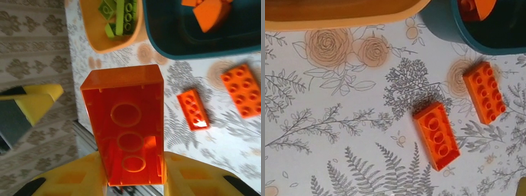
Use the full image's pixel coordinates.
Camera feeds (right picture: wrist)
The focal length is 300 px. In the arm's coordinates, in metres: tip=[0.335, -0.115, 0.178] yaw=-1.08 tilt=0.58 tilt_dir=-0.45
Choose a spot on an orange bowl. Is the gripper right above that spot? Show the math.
Orange bowl: pixel (364, 5)
Where the gripper would land: (288, 105)
Gap right in the picture ≈ 0.061 m
Gap up in the picture ≈ 0.078 m
Picture right, in the arm's axes = (cos(yaw), sin(yaw)) = (cos(-1.08), sin(-1.08)) = (0.471, -0.882)
Picture up, in the arm's axes = (-sin(yaw), cos(yaw)) = (0.882, 0.471)
Move = gap right × picture right + gap up × picture up = 0.061 × (0.471, -0.882) + 0.078 × (0.882, 0.471) = (0.098, -0.017) m
New position = tip + move = (0.335, -0.115) + (0.098, -0.017) = (0.433, -0.132) m
Length of the move = √(0.098² + (-0.017)²) = 0.099 m
Lined up (within 0.02 m)? 0.099 ≥ 0.02, so no
